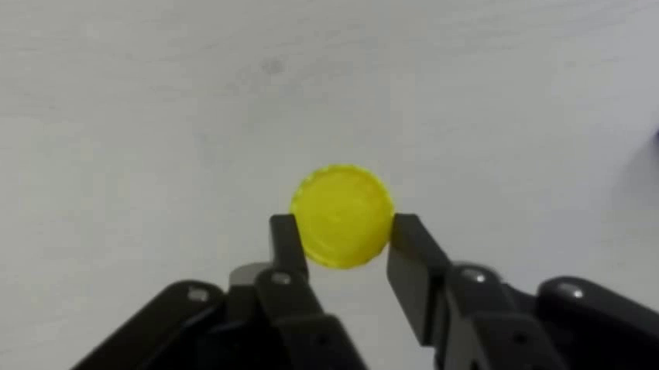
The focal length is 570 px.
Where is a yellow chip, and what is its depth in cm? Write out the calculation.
Pixel: (343, 204)
Opposite edges: (327, 166), (361, 263)
Size in pixels = sqrt((361 - 327)^2 + (263 - 166)^2) = 103 px
True size: about 3.0 cm
Distance = focal length * true size / size in pixels = 570 * 3.0 / 103 = 16.6 cm
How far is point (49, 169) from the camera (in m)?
0.226
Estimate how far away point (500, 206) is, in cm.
23.0
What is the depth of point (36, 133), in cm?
22.2
